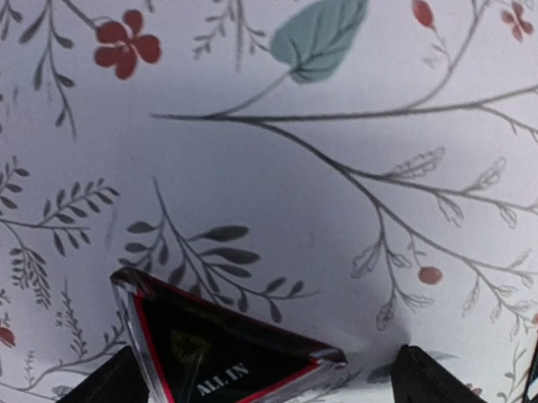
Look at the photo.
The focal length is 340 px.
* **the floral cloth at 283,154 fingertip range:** 6 centimetres.
